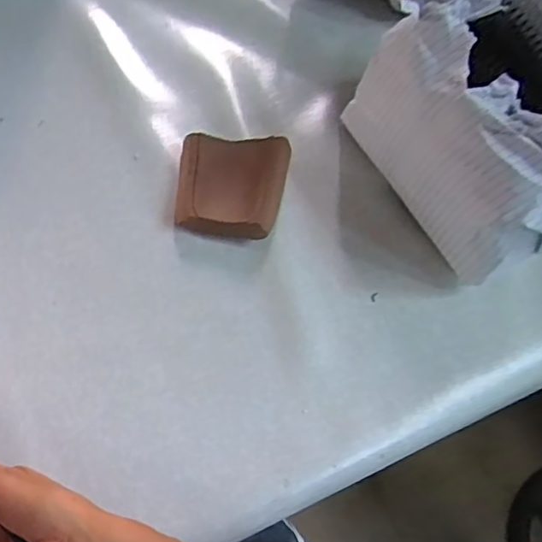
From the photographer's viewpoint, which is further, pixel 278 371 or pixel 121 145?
pixel 121 145

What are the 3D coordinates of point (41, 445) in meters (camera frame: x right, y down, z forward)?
(-0.163, 0.125, 0.351)

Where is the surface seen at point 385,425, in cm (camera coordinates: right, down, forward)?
(8.2, 11.6, 41.4)

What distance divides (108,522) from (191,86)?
0.40 m

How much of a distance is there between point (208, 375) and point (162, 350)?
4.1 cm

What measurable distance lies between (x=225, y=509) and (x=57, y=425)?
0.447ft

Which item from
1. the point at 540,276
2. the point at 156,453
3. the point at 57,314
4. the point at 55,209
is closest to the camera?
the point at 156,453

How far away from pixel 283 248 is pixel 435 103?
0.459ft

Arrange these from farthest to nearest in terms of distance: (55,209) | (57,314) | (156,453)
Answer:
(55,209), (57,314), (156,453)

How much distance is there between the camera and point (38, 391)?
1.218 feet

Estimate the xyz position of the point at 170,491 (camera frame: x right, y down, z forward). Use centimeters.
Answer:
(-6.8, 15.5, 35.5)

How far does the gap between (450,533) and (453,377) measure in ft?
3.21

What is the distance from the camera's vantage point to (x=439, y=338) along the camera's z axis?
1.521 ft

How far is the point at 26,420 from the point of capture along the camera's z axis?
0.36 metres

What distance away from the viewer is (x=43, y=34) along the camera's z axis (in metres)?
0.53

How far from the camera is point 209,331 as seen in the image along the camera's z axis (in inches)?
16.75

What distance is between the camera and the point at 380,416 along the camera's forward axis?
418mm

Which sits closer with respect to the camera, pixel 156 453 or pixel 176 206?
pixel 156 453

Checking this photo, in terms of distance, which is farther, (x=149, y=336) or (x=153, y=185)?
(x=153, y=185)

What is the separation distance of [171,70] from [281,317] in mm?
263

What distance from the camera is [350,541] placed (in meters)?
1.25

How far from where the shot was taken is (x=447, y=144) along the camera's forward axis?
444 mm

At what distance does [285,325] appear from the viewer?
44.2cm
